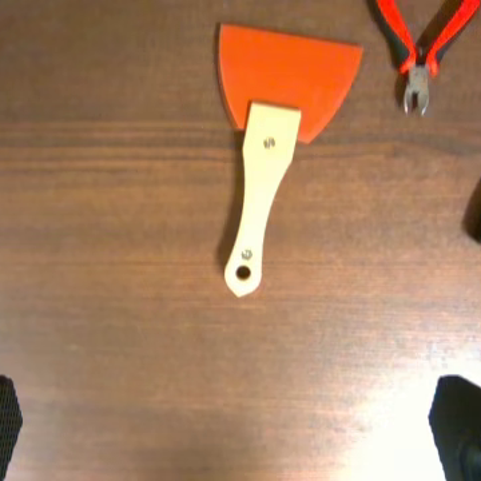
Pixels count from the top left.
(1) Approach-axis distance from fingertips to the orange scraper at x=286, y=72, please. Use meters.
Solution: 0.244 m or so.
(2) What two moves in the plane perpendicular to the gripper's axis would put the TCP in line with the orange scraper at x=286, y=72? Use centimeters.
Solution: Move the gripper 4.4 cm to the right and 5.2 cm up.
